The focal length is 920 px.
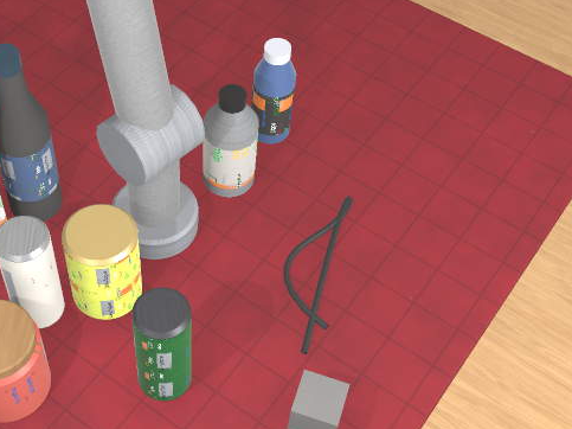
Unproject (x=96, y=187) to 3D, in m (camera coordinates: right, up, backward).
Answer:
(-0.219, 0.031, -1.054)

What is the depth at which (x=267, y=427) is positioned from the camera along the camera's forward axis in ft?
2.954

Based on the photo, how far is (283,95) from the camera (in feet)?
3.447

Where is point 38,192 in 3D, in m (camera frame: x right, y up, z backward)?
(-0.266, 0.024, -0.978)

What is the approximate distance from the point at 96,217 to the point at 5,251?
0.328ft

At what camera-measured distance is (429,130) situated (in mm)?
1147

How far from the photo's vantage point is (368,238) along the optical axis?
1.043 m

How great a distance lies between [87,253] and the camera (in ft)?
2.855

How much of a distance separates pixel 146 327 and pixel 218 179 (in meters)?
0.278

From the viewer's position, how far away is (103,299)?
0.916 metres

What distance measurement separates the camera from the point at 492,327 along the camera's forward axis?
1.732 meters

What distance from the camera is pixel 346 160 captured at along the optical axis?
110.8cm

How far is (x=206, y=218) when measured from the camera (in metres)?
1.041

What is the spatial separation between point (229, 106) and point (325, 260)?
199mm

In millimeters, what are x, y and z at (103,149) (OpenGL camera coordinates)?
(-181, 64, -908)
